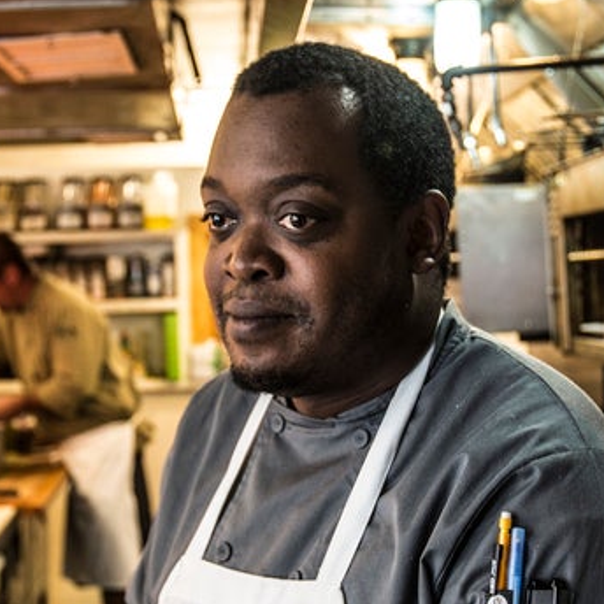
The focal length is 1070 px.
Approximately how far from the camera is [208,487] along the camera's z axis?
5.03 feet

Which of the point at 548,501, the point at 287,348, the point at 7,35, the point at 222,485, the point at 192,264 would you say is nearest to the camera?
the point at 548,501

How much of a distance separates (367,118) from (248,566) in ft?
1.90

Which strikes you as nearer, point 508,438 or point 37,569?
point 508,438

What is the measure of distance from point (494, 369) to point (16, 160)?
20.7ft

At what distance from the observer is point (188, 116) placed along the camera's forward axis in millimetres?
6928

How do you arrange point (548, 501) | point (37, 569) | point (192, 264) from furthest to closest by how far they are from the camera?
point (192, 264), point (37, 569), point (548, 501)

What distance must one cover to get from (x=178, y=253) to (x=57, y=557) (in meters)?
2.05

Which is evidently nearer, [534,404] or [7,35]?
[534,404]

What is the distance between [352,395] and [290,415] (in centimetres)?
11

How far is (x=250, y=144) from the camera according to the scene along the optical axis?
1.25 meters

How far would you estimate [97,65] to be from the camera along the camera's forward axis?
135 inches

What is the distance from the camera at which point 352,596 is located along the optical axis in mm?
1201

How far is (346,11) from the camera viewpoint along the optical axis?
3.81 meters

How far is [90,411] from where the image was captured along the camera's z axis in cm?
552

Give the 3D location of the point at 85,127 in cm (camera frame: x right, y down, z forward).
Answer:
(-95, -76, 470)

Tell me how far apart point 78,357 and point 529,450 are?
445 cm

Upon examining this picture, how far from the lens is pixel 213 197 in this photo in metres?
1.29

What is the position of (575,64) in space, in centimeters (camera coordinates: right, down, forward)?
(62, -54, 249)

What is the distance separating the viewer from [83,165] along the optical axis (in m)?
7.05

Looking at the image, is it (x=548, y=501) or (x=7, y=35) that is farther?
(x=7, y=35)

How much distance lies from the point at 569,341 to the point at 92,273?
13.0ft

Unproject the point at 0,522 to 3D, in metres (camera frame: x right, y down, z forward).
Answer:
(-1.13, 0.82, 3.92)
